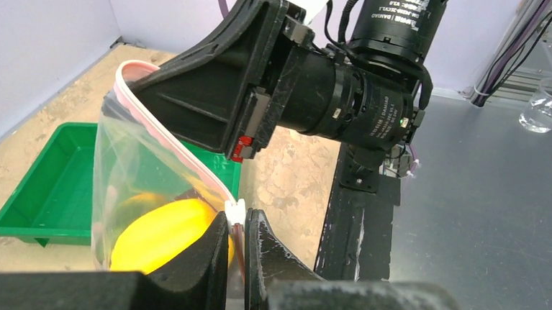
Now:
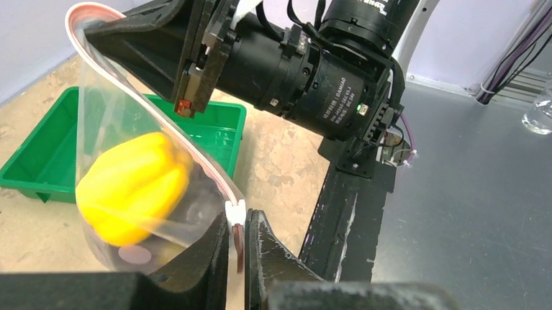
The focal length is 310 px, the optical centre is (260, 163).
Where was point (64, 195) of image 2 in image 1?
[64, 239]
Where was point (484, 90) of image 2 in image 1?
[478, 92]
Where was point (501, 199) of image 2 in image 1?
[509, 203]
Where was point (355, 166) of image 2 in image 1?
[359, 181]
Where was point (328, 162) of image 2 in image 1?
[331, 179]
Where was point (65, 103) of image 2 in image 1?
[58, 140]
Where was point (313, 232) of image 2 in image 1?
[323, 254]
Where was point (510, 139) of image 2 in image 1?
[510, 140]
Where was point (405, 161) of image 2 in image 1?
[408, 172]
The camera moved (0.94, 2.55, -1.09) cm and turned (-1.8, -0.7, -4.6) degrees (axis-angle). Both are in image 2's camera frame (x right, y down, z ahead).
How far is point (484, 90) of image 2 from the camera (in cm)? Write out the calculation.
In image 1: (478, 92)
Lens distortion: small
With the camera's turn undone = (478, 92) rotated by (1.8, 0.7, 4.6) degrees = (491, 99)
Shift in y = 99 - 90 = 9 px, too small to triangulate
Estimated depth: about 73.0 cm
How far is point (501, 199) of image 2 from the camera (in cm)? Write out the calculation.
In image 1: (509, 203)
Lens distortion: small
With the camera's turn undone = (509, 203) rotated by (1.8, 0.7, 4.6) degrees = (510, 214)
Shift in y = 214 - 199 = 15 px
Pixels from centre = 214 - 163 = 51 px
Depth = (focal length * move down - pixels from centre * move ahead) / shift = (310 * 2.55 - 51 * (-1.09)) / 15 = (790.5 - (-55.59)) / 15 = 846.09 / 15 = 56.4 cm
